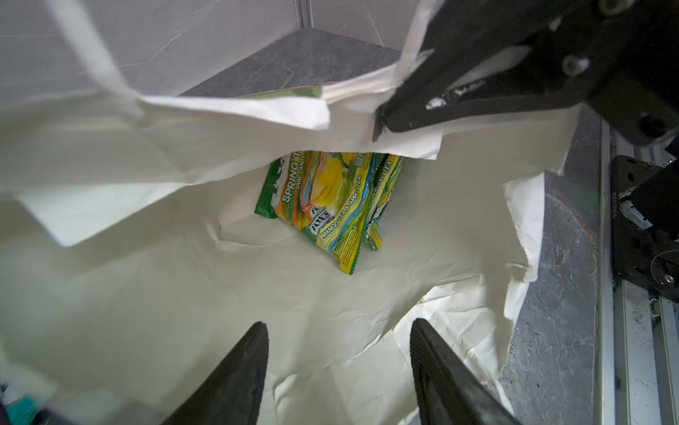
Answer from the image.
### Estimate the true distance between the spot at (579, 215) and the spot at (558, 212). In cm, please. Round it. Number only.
2

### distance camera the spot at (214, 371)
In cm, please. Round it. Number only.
7

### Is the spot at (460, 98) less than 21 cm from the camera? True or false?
true

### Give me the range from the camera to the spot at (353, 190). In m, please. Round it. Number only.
0.23

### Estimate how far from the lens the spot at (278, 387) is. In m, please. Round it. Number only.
0.21

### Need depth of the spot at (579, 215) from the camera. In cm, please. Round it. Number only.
30

